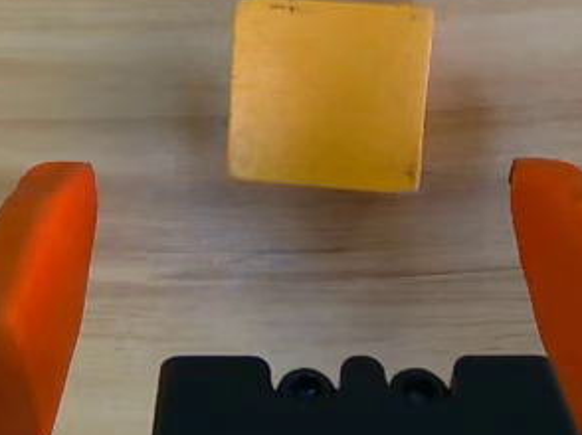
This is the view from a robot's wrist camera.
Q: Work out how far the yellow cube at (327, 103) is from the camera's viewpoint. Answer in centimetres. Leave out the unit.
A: 16.0
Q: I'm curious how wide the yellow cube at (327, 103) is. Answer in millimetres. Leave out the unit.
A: 39
